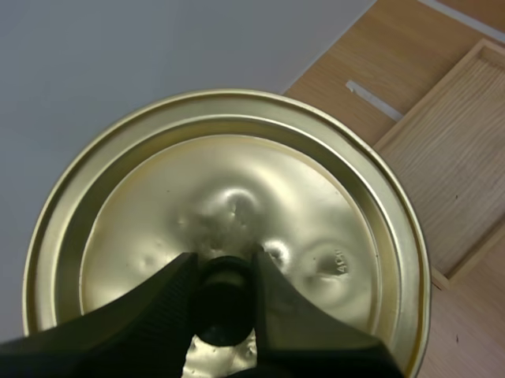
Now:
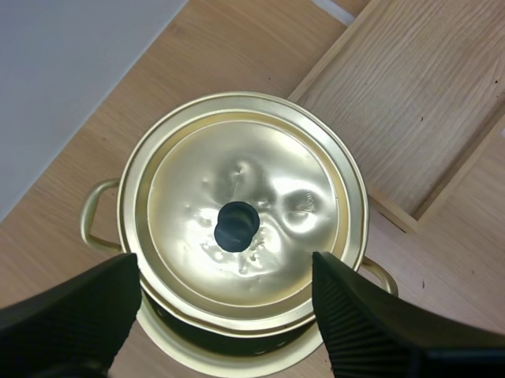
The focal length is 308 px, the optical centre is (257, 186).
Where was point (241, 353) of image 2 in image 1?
hidden
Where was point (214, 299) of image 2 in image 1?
hidden
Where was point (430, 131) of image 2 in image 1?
[464, 207]
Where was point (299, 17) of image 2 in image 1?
[359, 113]
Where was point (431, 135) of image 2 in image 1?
[464, 211]
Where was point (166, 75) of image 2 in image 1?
hidden
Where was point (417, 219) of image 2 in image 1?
[449, 278]
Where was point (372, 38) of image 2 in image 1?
[416, 131]
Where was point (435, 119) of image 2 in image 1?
[469, 197]
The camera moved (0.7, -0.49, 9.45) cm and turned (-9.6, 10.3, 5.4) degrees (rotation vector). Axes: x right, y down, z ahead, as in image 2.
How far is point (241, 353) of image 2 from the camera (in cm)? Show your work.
In image 1: hidden, so can't triangulate
Depth by eye: about 21.2 cm
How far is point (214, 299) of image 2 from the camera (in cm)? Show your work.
In image 1: hidden, so can't triangulate
Depth by eye: about 21.0 cm
